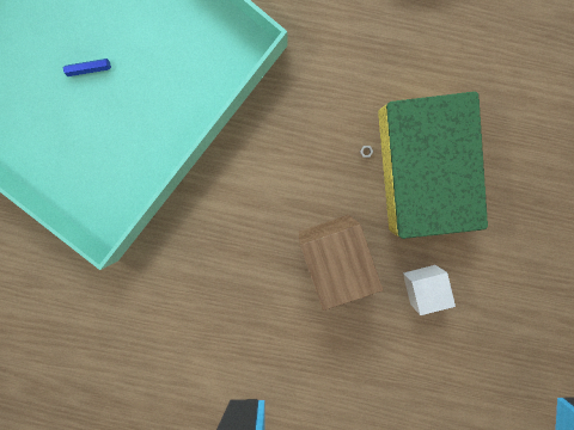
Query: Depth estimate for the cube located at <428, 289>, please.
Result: approx. 34.9cm
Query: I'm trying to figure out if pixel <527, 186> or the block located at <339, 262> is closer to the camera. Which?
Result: the block located at <339, 262>
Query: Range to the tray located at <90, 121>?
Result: approx. 36.5cm
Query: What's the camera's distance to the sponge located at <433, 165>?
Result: approx. 33.0cm
